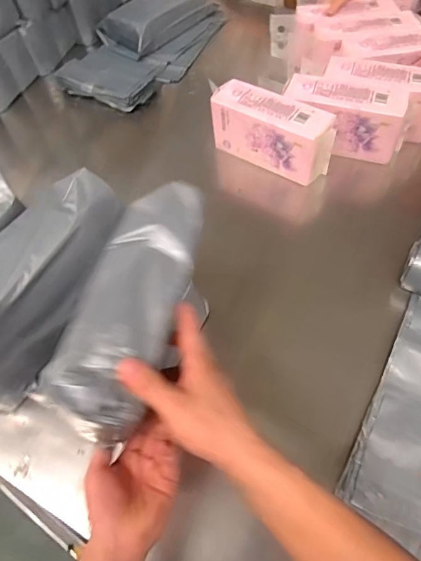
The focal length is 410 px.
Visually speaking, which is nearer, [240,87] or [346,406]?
[346,406]

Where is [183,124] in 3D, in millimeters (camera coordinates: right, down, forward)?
(-72, -425, 1092)

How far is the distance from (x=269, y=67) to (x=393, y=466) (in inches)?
55.29

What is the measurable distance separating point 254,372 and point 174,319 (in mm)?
411

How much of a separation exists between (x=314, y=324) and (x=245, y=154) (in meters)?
0.394

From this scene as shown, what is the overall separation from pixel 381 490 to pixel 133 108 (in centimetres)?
95.7

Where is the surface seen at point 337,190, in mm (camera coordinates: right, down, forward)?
(294, -209, 927)

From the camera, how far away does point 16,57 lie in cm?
107.8

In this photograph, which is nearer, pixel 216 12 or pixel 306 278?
pixel 306 278

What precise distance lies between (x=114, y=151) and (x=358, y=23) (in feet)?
2.303

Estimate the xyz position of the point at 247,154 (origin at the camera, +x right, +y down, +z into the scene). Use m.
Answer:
(0.081, -0.279, 0.886)

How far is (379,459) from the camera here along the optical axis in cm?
58.5

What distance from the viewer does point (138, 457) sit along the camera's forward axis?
491 mm

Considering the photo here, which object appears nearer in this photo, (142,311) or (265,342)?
(142,311)

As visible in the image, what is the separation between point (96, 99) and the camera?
1.054 meters

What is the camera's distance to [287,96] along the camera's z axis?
0.824 m

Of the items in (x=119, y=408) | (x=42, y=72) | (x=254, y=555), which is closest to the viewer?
(x=119, y=408)

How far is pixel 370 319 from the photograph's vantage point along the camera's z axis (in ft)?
2.479

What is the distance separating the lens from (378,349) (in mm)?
745

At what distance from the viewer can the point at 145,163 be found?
1092 millimetres

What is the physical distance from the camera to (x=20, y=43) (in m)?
1.068

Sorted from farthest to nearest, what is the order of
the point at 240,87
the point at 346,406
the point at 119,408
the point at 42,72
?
the point at 42,72
the point at 240,87
the point at 346,406
the point at 119,408

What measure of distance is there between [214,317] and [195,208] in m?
0.350
